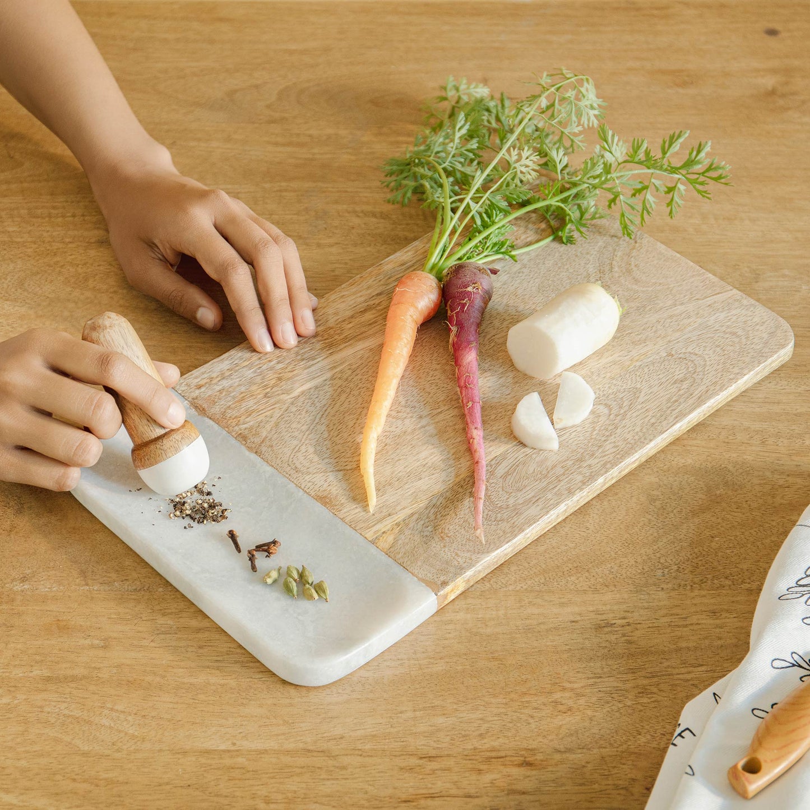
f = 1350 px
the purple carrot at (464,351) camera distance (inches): 38.6
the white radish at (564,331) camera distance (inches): 38.0
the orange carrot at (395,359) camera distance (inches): 38.5
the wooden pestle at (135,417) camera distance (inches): 34.4
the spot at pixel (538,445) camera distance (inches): 37.0
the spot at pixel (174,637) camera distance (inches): 33.1
